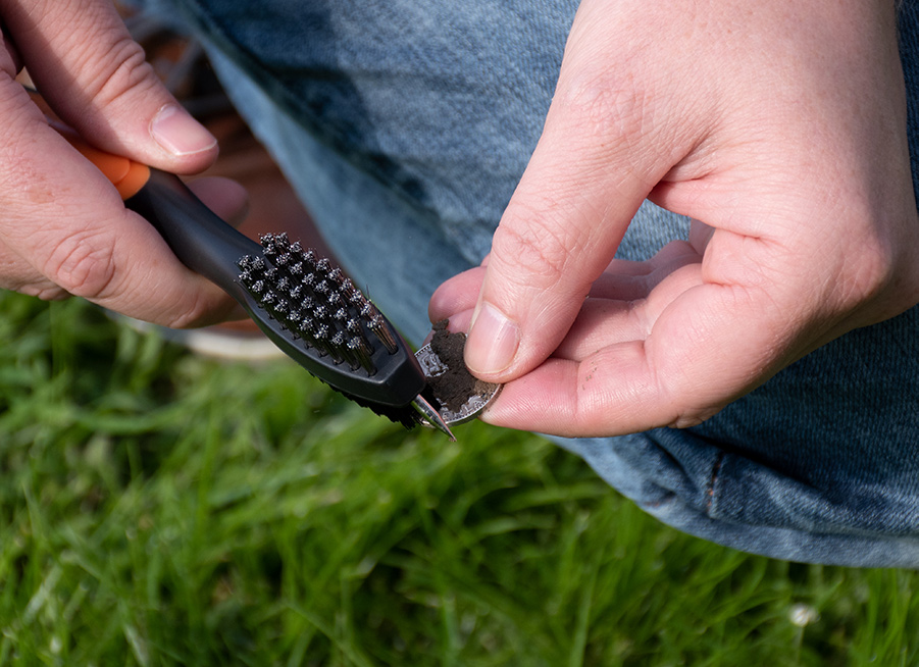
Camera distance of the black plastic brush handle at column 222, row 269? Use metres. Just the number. 0.255
